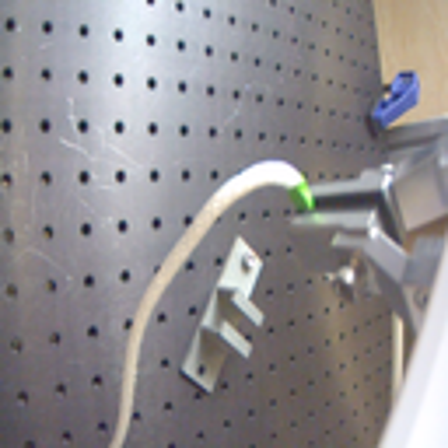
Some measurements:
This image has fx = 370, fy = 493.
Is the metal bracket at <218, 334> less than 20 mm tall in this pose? no
